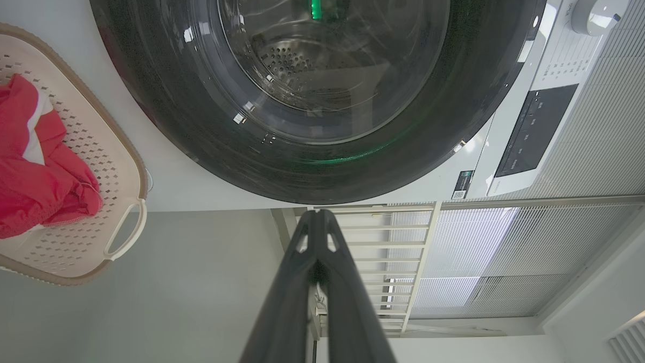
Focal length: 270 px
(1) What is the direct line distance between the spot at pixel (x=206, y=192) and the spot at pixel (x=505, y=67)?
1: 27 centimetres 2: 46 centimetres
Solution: 2
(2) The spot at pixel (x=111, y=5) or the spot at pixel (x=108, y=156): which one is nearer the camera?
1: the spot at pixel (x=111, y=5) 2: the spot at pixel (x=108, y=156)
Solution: 1
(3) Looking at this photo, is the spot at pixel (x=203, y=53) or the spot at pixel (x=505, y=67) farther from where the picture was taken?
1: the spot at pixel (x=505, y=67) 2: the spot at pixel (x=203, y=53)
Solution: 2
